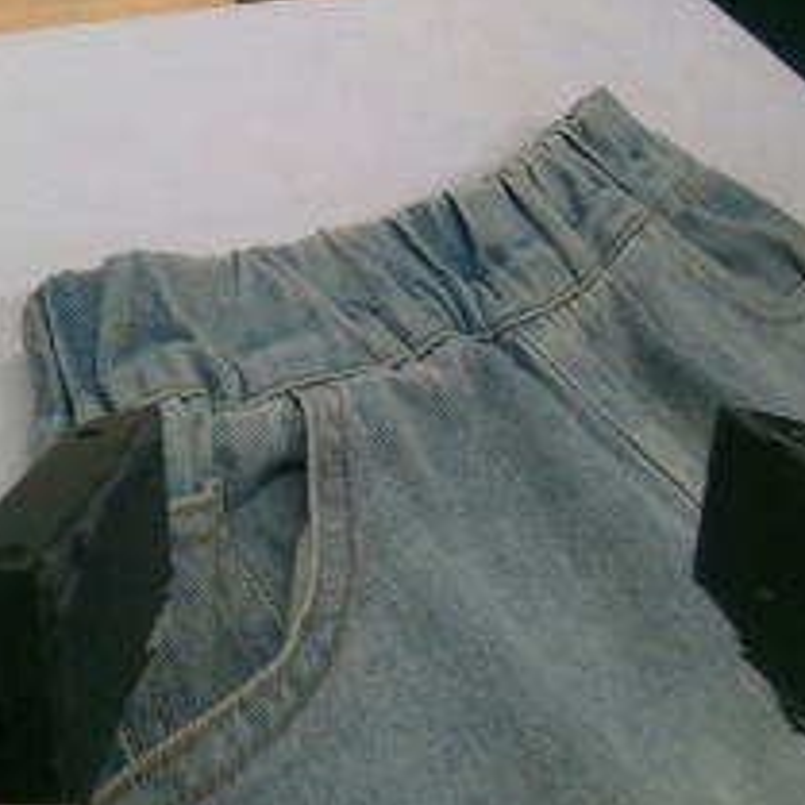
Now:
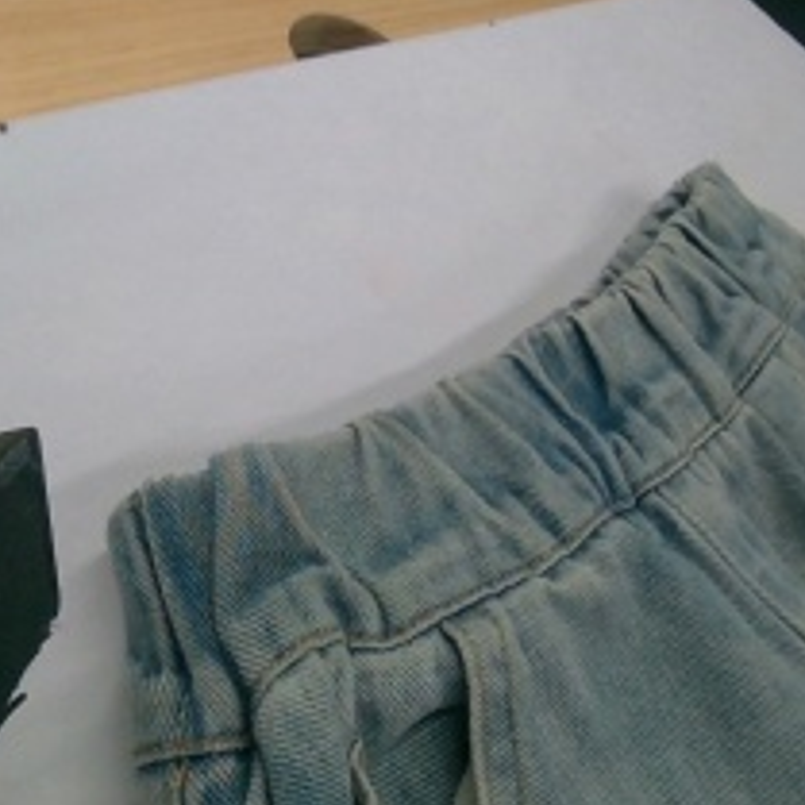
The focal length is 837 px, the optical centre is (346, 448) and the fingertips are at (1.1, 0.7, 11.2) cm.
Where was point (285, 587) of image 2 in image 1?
[157, 351]
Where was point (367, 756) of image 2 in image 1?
[225, 494]
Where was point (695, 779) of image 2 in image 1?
[522, 543]
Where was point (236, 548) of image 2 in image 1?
[118, 319]
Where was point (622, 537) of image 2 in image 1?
[462, 346]
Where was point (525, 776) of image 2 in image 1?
[356, 510]
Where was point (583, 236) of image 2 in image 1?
[484, 154]
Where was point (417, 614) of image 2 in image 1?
[271, 383]
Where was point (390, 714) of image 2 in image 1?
[242, 455]
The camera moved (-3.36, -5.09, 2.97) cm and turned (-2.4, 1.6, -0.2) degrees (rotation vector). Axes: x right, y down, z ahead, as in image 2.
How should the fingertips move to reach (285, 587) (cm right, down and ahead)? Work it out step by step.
Same point in image 1: (157, 351)
Lens distortion: small
With the camera's turn undone = (157, 351) rotated by (2.4, -1.6, 0.2) degrees = (132, 314)
Parallax in y = 314 - 587 = -273 px
Pixels from centre = 314 - 448 = -134 px
Depth = (focal length * move down - pixels from centre * move ahead) / parallax = (837 * (-5.09) - (-134) * 2.97) / (-273) = (-4260.33 - (-397.98)) / (-273) = -3862.35 / (-273) = 14.1 cm
Right of the camera = (x - centre x) * depth / focal length = (285 - 346) * 14.1 / 837 = -1.0 cm
Down from the camera = (y - centre y) * depth / focal length = (587 - 448) * 14.1 / 837 = 2.3 cm
Offset = (right, down, depth) - fingertips = (-1.0, 2.3, 14.1) - (1.1, 0.7, 11.2) = (-2.1, 1.6, 2.9) cm
Between the fingers? no
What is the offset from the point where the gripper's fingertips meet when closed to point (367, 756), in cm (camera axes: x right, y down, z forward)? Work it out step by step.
Same point in image 1: (225, 494)
Lens distortion: small
With the camera's turn undone = (225, 494) rotated by (2.4, -1.6, 0.2) degrees = (201, 459)
Parallax in y = 459 - 756 = -297 px
Pixels from centre = 459 - 448 = 11 px
Depth = (focal length * move down - pixels from centre * move ahead) / parallax = (837 * (-5.09) - 11 * 2.97) / (-297) = (-4260.33 - 32.67) / (-297) = -4293 / (-297) = 14.5 cm
Right of the camera = (x - centre x) * depth / focal length = (367 - 346) * 14.5 / 837 = 0.4 cm
Down from the camera = (y - centre y) * depth / focal length = (756 - 448) * 14.5 / 837 = 5.3 cm
Offset = (right, down, depth) - fingertips = (0.4, 5.3, 14.5) - (1.1, 0.7, 11.2) = (-0.7, 4.6, 3.3) cm
Between the fingers? no
